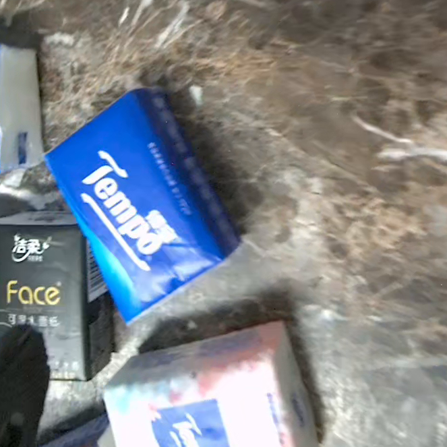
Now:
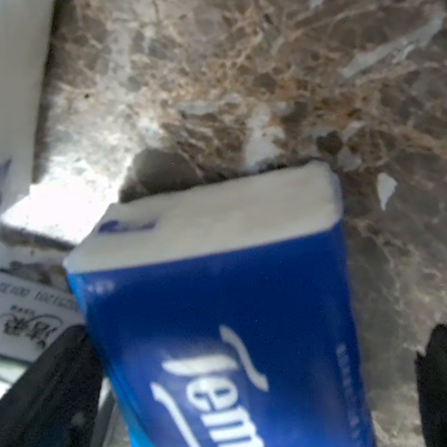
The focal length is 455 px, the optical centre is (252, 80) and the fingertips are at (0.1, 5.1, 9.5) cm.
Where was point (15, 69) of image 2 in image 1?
[20, 89]
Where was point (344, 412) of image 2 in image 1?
[162, 176]
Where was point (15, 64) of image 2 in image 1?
[19, 86]
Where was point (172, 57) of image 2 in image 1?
[87, 71]
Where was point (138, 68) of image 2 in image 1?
[75, 82]
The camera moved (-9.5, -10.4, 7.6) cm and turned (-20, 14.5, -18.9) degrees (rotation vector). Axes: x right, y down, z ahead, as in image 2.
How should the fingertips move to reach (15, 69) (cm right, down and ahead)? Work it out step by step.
Same point in image 1: (20, 89)
Lens distortion: small
Without the rotation = (20, 89) rotated by (20, -14.5, 18.9) degrees = (-140, -214)
Parallax in y = -214 − 69 = -283 px
Pixels from centre = -214 − 80 = -294 px
Depth = (focal length × move down − pixels from centre × move ahead) / parallax = (455 × (-10.4) − (-294) × 7.6) / (-283) = (-4732 − (-2234.4)) / (-283) = -2497.6 / (-283) = 8.8 cm
Right of the camera = (x − centre x) × depth / focal length = (15 − 252) × 8.8 / 455 = -4.6 cm
Down from the camera = (y − centre y) × depth / focal length = (69 − 80) × 8.8 / 455 = -0.2 cm
From the fingertips = (right, down, depth) − fingertips = (-4.6, -0.2, 8.8) − (0.1, 5.1, 9.5) = (-4.7, -5.3, -0.7) cm
Between the fingers? no
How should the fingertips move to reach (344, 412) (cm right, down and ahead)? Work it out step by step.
Same point in image 1: (162, 176)
Lens distortion: small
Without the rotation = (162, 176) rotated by (20, -14.5, 18.9) degrees = (32, -39)
Parallax in y = -39 − 412 = -451 px
Pixels from centre = -39 − 80 = -119 px
Depth = (focal length × move down − pixels from centre × move ahead) / parallax = (455 × (-10.4) − (-119) × 7.6) / (-451) = (-4732 − (-904.4)) / (-451) = -3827.6 / (-451) = 8.5 cm
Right of the camera ≈ 1.7 cm
Down from the camera ≈ 5.8 cm
From the fingertips = (right, down, depth) − fingertips = (1.7, 5.8, 8.5) − (0.1, 5.1, 9.5) = (1.6, 0.7, -1.0) cm
Between the fingers? yes
